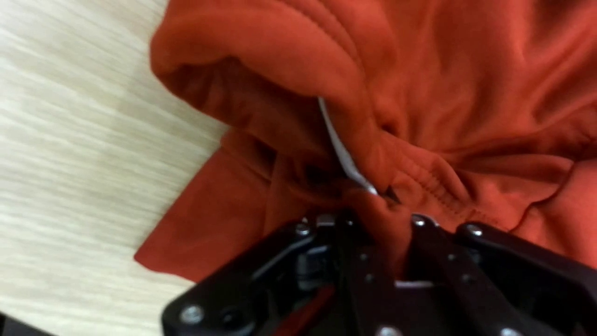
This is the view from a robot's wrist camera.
(1) Do you think the spot at pixel (551, 216) or the spot at pixel (199, 250) is closer to the camera?
Solution: The spot at pixel (199, 250)
(2) Estimate the camera's range to the soft red cloth jacket at (434, 94). [millimetres]
Solution: 164mm
(3) Of the spot at pixel (491, 22) and the spot at pixel (184, 39), which is a longer way from the camera?
Solution: The spot at pixel (491, 22)
(4) need distance the spot at pixel (491, 22) to the spot at pixel (516, 64)
[millimetres]
Solution: 22mm
(5) I need to know: is the spot at pixel (37, 153) over 80mm from the camera? Return a boolean.
Solution: True
